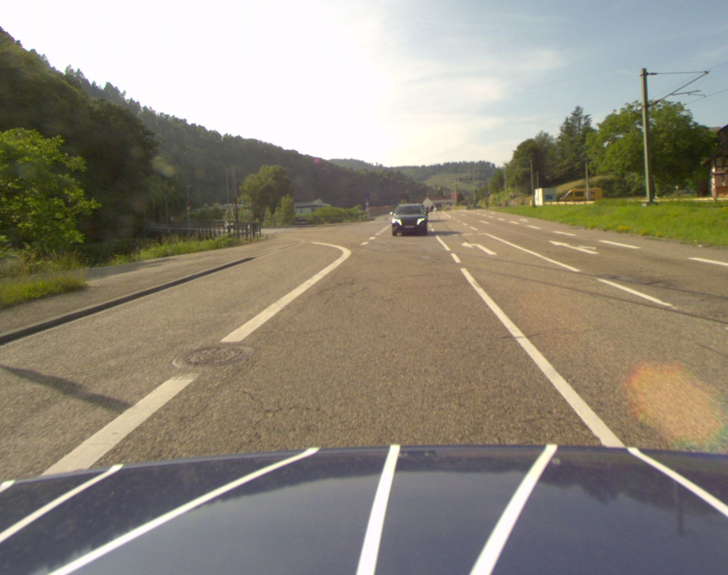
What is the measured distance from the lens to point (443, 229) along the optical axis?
26.5m

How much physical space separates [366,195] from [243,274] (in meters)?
40.3

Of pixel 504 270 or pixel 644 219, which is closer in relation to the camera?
pixel 504 270

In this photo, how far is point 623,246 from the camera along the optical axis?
1522cm

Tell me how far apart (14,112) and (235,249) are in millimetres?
69291

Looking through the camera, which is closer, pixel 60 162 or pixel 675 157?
pixel 60 162

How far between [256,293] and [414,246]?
811 centimetres

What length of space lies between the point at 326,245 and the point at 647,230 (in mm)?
13573

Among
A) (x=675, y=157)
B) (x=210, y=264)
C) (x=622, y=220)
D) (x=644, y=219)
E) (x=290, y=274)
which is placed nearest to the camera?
(x=290, y=274)

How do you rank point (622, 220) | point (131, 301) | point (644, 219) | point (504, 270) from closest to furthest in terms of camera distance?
point (131, 301), point (504, 270), point (644, 219), point (622, 220)

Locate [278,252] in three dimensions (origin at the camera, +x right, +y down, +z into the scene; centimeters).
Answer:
(-330, -150, 1872)

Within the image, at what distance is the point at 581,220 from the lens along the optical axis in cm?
2576

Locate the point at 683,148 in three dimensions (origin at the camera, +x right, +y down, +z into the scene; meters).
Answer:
(34.58, -14.83, 45.83)

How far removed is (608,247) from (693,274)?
5662mm

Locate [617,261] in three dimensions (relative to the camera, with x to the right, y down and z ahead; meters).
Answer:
(6.80, -0.69, 11.92)

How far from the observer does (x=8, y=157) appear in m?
17.0

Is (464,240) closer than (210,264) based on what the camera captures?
No

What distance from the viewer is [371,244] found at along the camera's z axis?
66.8 feet

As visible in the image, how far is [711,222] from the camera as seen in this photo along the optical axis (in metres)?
15.9

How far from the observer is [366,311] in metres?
7.58

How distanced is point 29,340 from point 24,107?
274 feet

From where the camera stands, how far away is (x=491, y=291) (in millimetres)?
8628

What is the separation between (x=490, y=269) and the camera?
11245 millimetres
